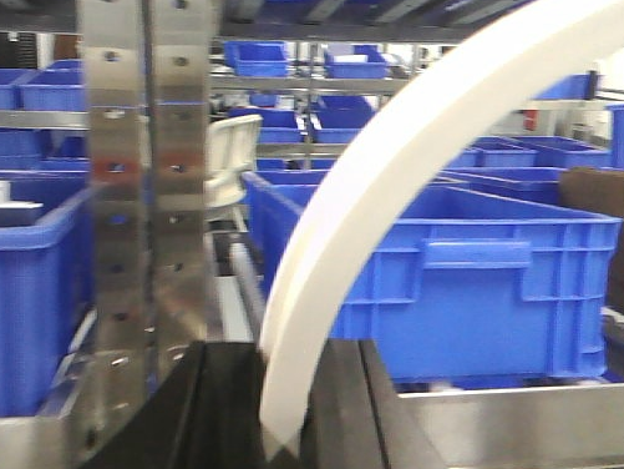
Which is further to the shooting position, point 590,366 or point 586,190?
point 586,190

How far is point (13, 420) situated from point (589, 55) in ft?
1.666

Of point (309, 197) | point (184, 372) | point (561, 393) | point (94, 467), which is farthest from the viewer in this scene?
point (309, 197)

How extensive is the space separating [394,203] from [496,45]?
25 mm

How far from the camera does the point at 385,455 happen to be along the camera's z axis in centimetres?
8.0

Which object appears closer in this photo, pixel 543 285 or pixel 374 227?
pixel 374 227

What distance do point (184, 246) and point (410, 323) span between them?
9.20 inches

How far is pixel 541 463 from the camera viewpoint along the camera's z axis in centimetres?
63.2

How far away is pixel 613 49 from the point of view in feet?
0.272

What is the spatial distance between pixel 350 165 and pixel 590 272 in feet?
2.016

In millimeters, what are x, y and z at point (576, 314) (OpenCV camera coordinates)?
(260, 79, 636)

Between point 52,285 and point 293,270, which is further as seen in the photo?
point 52,285

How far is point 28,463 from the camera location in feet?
1.640

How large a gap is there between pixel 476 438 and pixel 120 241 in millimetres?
387

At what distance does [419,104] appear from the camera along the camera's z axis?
0.085 metres

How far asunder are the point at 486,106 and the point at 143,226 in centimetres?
52.9

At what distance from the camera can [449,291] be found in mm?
580

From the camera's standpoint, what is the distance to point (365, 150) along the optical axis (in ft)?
0.288

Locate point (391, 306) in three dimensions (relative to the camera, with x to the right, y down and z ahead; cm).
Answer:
(7.3, 6.6, 57.5)

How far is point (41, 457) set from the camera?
0.505 metres

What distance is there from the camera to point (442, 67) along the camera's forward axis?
86 mm

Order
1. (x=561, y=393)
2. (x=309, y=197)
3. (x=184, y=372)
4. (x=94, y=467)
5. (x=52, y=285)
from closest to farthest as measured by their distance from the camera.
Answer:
(x=94, y=467) → (x=184, y=372) → (x=52, y=285) → (x=561, y=393) → (x=309, y=197)

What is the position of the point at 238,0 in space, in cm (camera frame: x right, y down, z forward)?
(-13.1, -41.8, 107.6)
